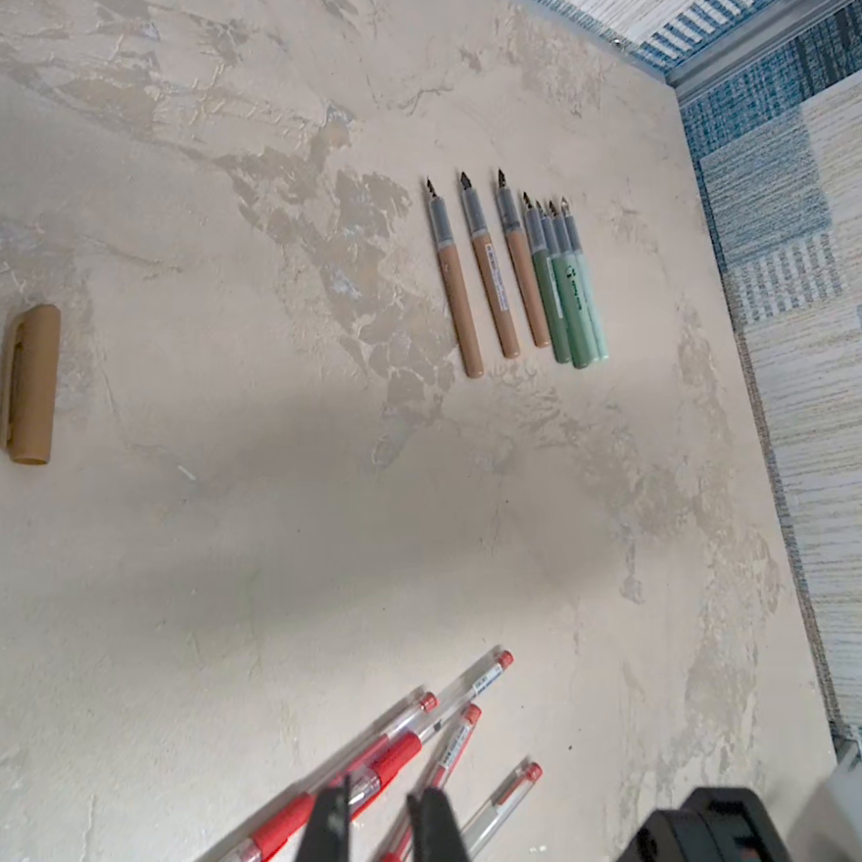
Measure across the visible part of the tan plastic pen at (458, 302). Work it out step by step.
Actual size ≈ 12.5 cm
Edge pixels: (428, 180), (477, 377)
Size in the image = √((477 - 428)² + (377 - 180)²) = 203 px
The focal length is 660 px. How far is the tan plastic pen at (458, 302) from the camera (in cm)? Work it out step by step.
Distance = focal length · actual size / size in the image = 660 · 12.5 / 203 = 40.6 cm
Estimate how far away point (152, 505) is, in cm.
27.8
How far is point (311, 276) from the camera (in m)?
0.355
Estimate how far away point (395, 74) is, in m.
0.433
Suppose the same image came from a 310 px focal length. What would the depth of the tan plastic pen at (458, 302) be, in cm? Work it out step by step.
Distance = focal length · actual size / size in the image = 310 · 12.5 / 203 = 19.1 cm
